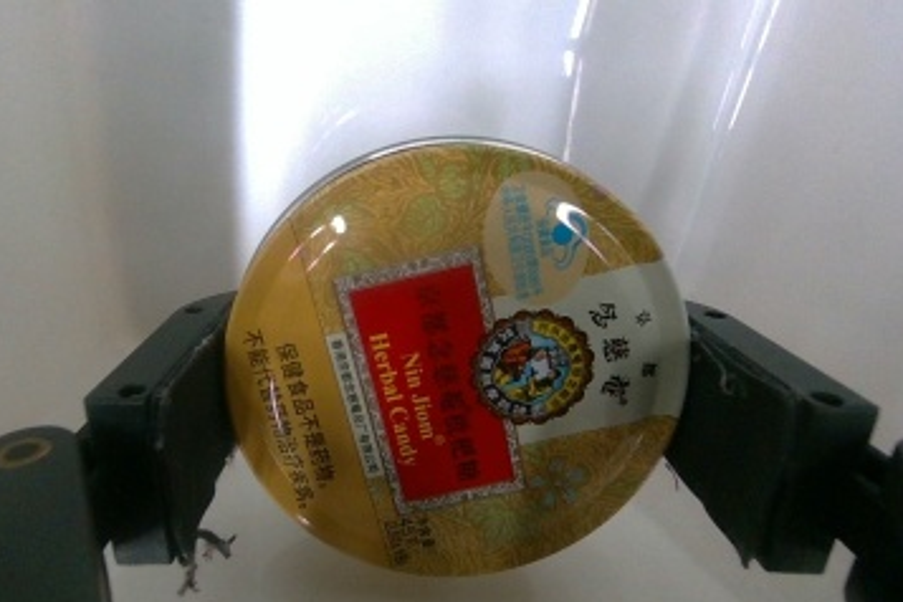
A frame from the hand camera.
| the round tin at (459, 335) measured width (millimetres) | 67 |
